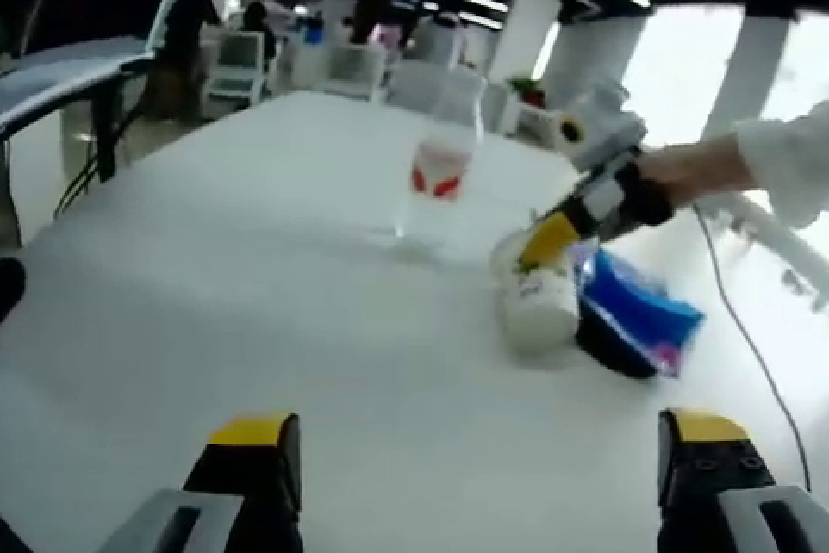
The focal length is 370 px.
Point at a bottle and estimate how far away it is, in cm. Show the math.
Pixel: (450, 140)
Opposite edges: (416, 150), (469, 165)
Apparent size = √((469 - 416)² + (165 - 150)²) = 55 px
Actual size ≈ 4.8 cm
Depth = focal length × actual size / apparent size = 370 × 4.8 / 55 = 32.3 cm
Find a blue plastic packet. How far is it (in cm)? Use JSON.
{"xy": [657, 324], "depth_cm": 30.3}
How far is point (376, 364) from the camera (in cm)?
22.6
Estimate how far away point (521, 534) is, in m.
0.150
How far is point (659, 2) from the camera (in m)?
3.054
